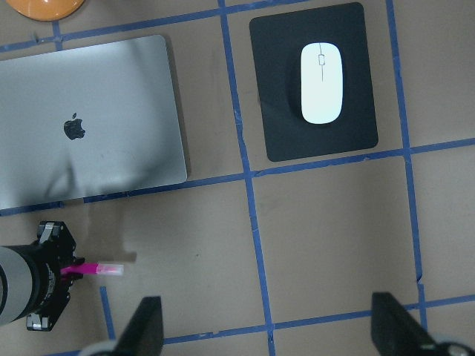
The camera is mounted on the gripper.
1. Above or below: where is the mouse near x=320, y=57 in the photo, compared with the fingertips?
The mouse near x=320, y=57 appears above the fingertips in the photo.
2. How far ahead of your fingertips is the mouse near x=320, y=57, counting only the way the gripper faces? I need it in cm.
Around 33.3 cm to go.
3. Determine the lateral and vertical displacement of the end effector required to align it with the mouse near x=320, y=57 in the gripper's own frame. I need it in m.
Go 0.097 m right and 0.191 m up.
